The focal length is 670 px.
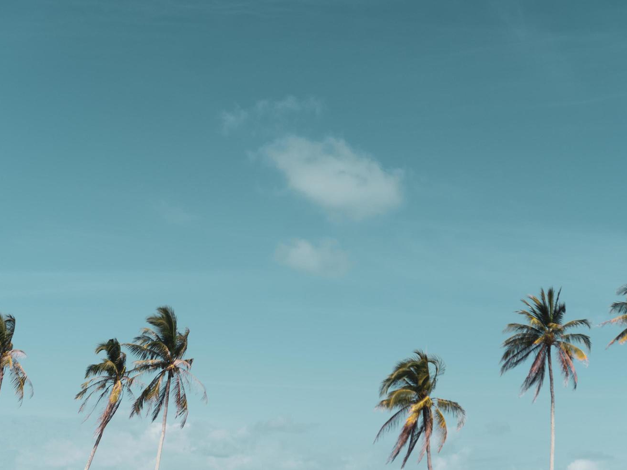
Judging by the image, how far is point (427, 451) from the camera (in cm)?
5803

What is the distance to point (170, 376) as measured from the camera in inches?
2493

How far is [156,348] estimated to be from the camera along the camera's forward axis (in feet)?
209

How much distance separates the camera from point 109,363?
63.9 metres

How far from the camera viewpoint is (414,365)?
2351 inches

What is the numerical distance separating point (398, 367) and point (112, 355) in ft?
90.6

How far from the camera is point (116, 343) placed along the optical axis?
64.9 metres

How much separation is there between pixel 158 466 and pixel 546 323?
38335mm

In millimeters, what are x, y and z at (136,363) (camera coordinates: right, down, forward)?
(-16661, 12167, 63437)

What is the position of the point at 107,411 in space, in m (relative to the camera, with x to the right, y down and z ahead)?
(-19.62, 16.83, 64.00)

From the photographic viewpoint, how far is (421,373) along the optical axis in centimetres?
5929

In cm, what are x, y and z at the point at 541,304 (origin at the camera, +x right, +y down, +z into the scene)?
(2129, 648, 6200)

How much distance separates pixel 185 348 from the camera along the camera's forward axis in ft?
211

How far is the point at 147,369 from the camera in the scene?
63479 millimetres
